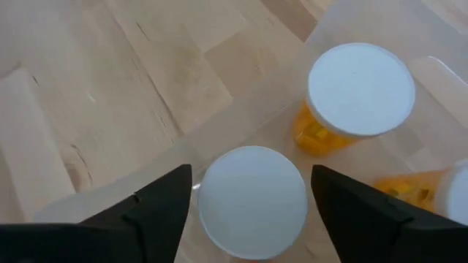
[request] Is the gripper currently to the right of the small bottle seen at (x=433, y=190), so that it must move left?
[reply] no
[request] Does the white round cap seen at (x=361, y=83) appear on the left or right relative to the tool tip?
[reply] right
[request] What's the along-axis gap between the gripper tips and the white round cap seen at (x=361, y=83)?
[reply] 1.3 centimetres
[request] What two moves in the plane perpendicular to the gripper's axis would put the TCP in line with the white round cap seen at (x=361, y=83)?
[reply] right by 4.8 centimetres, up by 3.9 centimetres
